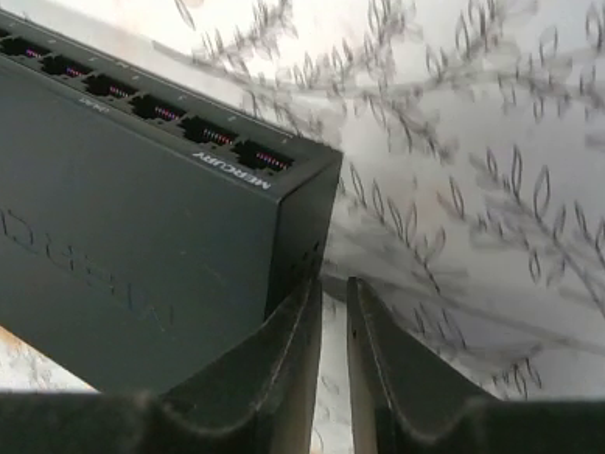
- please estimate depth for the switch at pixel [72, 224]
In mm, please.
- 157 mm
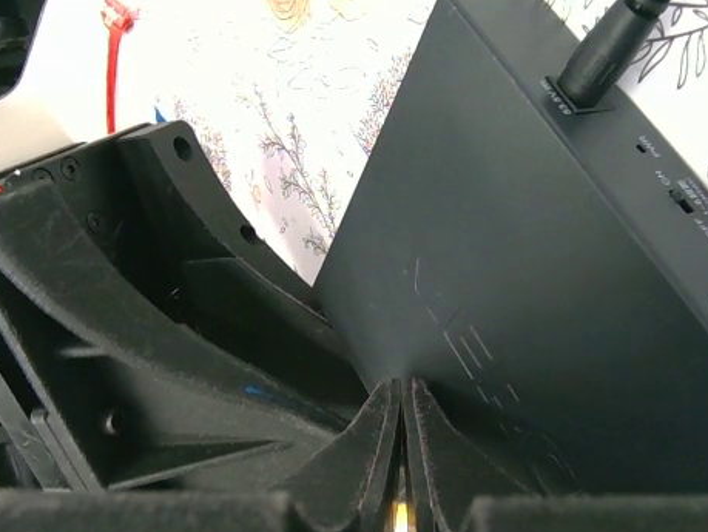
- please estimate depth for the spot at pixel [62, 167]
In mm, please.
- 163 mm
